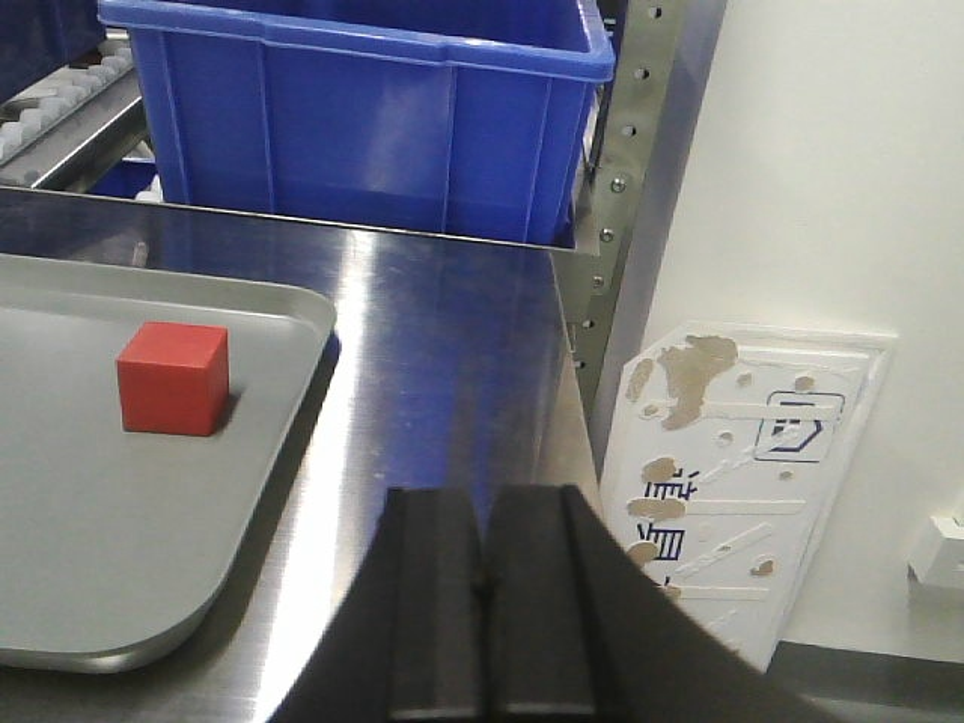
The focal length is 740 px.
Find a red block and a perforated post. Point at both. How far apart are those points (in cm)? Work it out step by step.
Red block: pixel (173, 378), depth ≈ 30.1 cm
Perforated post: pixel (633, 181), depth ≈ 69.7 cm
Difference across the image ≈ 31.0 cm
Depth difference = 69.7 − 30.1 = 39.6 cm
Straight-line distance = √(difference across the image² + depth difference²) = √(31.0² + 39.6²) = 50.3 cm
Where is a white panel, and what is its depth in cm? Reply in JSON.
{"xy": [753, 469], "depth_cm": 92.8}
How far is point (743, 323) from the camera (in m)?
0.85
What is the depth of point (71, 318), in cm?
39.1
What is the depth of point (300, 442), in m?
0.33
